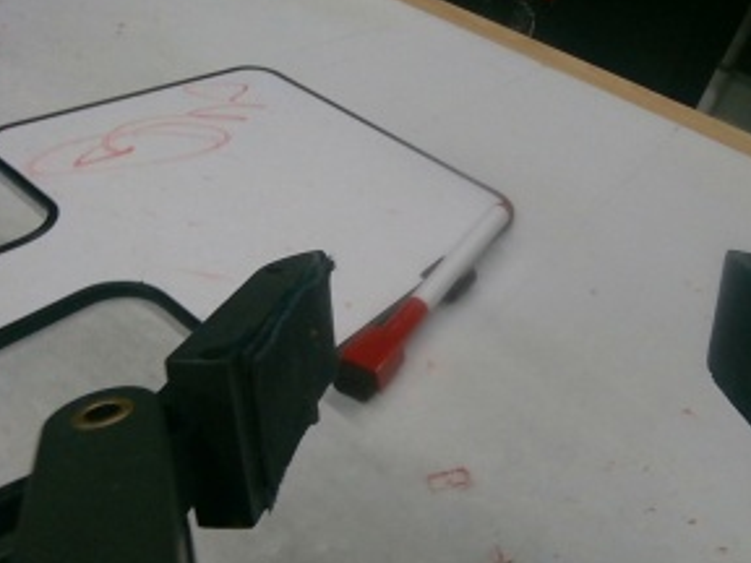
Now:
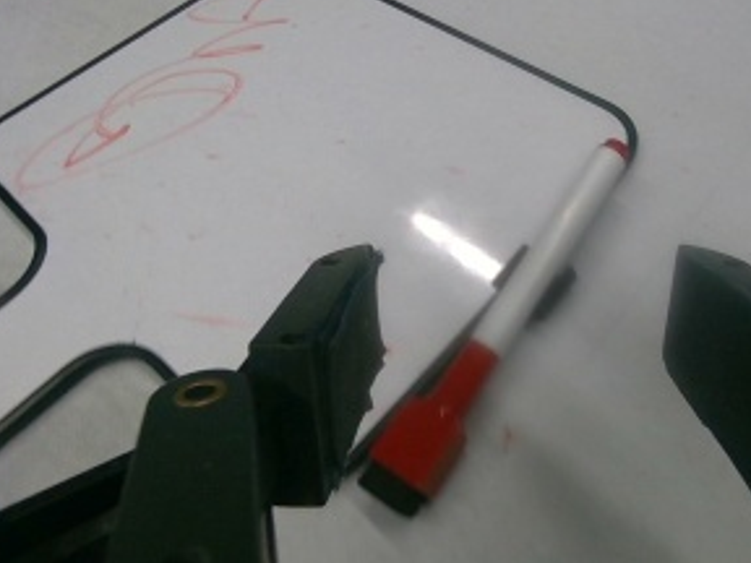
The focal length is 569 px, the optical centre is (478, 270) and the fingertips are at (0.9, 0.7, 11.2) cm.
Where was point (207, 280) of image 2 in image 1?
[205, 251]
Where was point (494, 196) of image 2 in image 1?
[419, 229]
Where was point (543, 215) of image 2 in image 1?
[454, 242]
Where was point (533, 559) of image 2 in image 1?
[455, 442]
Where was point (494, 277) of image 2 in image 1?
[420, 272]
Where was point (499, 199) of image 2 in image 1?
[422, 231]
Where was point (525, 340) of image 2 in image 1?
[439, 312]
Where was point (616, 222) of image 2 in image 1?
[501, 254]
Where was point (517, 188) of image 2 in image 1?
[436, 226]
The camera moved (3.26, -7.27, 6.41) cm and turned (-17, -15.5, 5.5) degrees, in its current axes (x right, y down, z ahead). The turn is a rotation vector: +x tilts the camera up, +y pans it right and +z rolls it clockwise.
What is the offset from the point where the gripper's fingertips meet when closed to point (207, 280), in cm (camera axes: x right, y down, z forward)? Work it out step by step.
In image 1: (205, 251)
Lens distortion: small
With the camera's turn undone = (205, 251) rotated by (17, 15.5, -5.5) degrees = (360, 103)
Disparity in y = 103 - 280 = -177 px
Pixels from centre = 103 - 270 = -167 px
Depth = (focal length · move down - pixels from centre · move ahead) / disparity = (569 · (-7.27) - (-167) · 6.41) / (-177) = (-4136.63 - (-1070.47)) / (-177) = -3066.16 / (-177) = 17.3 cm
Right of the camera = (x - centre x) · depth / focal length = (207 - 478) · 17.3 / 569 = -8.2 cm
Down from the camera = (y - centre y) · depth / focal length = (280 - 270) · 17.3 / 569 = 0.3 cm
From the fingertips = (right, down, depth) - fingertips = (-8.2, 0.3, 17.3) - (0.9, 0.7, 11.2) = (-9.1, -0.4, 6.1) cm
Is that point where the fingertips would close? no
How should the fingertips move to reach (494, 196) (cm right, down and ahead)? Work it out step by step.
In image 1: (419, 229)
Lens distortion: small
With the camera's turn undone = (419, 229) rotated by (17, 15.5, -5.5) degrees = (564, 47)
Disparity in y = 47 - 196 = -149 px
Pixels from centre = 47 - 270 = -223 px
Depth = (focal length · move down - pixels from centre · move ahead) / disparity = (569 · (-7.27) - (-223) · 6.41) / (-149) = (-4136.63 - (-1429.43)) / (-149) = -2707.2 / (-149) = 18.2 cm
Right of the camera = (x - centre x) · depth / focal length = (494 - 478) · 18.2 / 569 = 0.5 cm
Down from the camera = (y - centre y) · depth / focal length = (196 - 270) · 18.2 / 569 = -2.4 cm
From the fingertips = (right, down, depth) - fingertips = (0.5, -2.4, 18.2) - (0.9, 0.7, 11.2) = (-0.4, -3.1, 7.0) cm
Is that point where the fingertips would close? no
